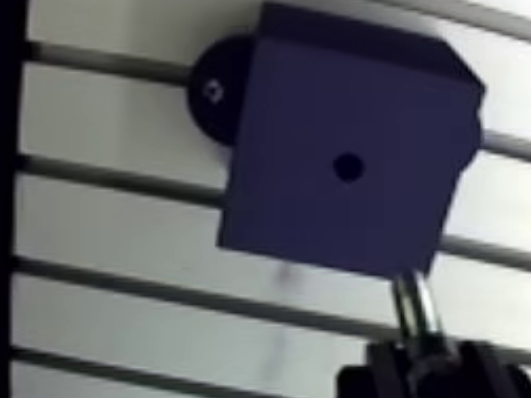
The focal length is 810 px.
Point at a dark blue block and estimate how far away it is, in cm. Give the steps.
Pixel: (357, 131)
Endpoints: (241, 123), (462, 166)
Apparent size = sqrt((462 - 241)**2 + (166 - 123)**2) = 225 px
Physical size ~ 7.3 cm
Depth = focal length * physical size / apparent size = 810 * 7.3 / 225 = 26.3 cm
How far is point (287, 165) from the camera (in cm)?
25.9
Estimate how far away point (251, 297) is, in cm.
36.5
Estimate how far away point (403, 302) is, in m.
0.196
